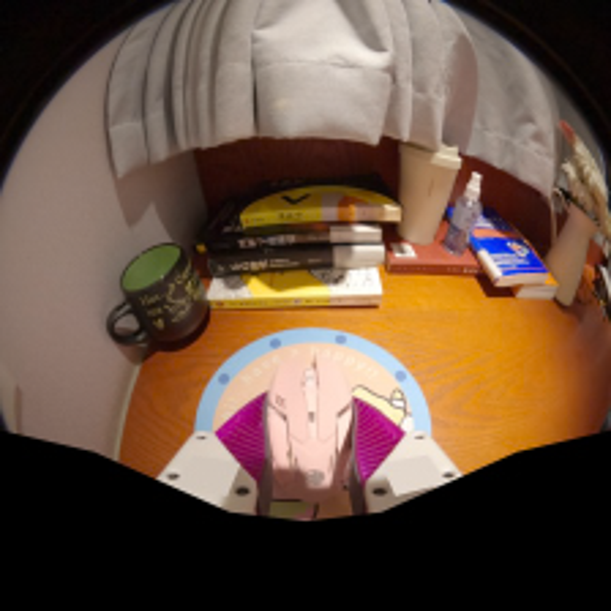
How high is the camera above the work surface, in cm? 21.4 cm
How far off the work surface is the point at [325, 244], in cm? 5.6 cm
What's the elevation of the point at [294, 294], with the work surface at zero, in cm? 2.0 cm
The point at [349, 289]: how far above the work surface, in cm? 2.4 cm
